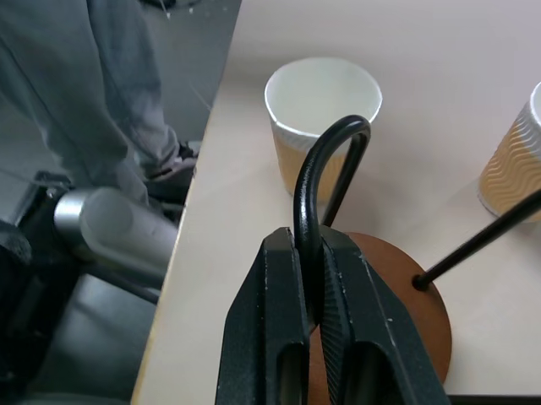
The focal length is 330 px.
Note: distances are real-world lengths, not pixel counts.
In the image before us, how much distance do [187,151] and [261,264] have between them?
125.0cm

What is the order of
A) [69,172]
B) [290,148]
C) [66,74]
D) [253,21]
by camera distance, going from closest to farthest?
[290,148], [253,21], [66,74], [69,172]

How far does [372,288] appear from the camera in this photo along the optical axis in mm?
67

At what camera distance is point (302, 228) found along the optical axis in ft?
0.27

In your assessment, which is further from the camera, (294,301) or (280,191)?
(280,191)

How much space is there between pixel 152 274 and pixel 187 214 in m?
0.21

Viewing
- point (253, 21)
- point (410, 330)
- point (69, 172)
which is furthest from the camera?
point (69, 172)

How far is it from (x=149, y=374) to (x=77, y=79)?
0.61 m

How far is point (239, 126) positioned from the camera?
0.31 metres

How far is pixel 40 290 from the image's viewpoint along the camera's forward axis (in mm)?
324

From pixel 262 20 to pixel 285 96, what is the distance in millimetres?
217

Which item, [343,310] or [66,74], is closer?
[343,310]

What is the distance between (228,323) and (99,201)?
0.37m

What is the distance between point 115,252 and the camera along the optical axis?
1.283 ft

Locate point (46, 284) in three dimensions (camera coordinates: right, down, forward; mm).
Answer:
(-218, 79, 330)

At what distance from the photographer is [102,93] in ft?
2.30

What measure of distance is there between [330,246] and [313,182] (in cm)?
1.9

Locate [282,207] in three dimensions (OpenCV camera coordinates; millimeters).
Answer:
(12, 2, 264)

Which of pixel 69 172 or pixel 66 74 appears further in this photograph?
pixel 69 172

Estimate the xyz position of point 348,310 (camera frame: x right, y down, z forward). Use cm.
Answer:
(1.5, 2.0, 6.3)

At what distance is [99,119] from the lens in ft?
2.36

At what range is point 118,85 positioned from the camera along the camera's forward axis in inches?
31.87

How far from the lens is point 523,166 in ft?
0.70
